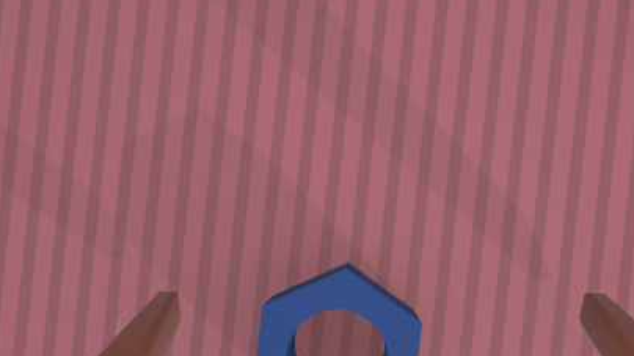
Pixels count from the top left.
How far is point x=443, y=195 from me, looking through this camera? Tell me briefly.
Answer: It's 6.4 inches away.
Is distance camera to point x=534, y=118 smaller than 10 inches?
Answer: yes
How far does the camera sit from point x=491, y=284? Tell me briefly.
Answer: Roughly 6.3 inches from the viewpoint.
